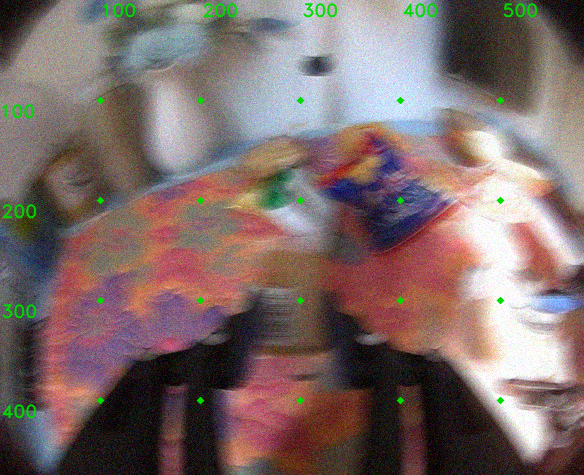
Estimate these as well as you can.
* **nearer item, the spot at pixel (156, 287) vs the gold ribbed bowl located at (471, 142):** spot at pixel (156, 287)
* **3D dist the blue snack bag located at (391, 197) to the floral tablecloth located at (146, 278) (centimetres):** 22.3
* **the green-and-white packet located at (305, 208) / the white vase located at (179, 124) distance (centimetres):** 20.3
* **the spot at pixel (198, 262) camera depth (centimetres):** 18.0
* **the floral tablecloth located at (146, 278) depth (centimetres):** 16.9
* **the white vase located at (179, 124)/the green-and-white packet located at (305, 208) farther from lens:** white vase
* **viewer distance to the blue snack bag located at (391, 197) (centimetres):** 17.3
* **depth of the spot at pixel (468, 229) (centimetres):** 19.4
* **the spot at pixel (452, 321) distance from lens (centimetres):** 13.1
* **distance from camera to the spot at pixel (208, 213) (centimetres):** 22.4
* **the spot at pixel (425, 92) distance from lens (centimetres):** 41.5
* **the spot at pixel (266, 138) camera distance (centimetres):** 38.6
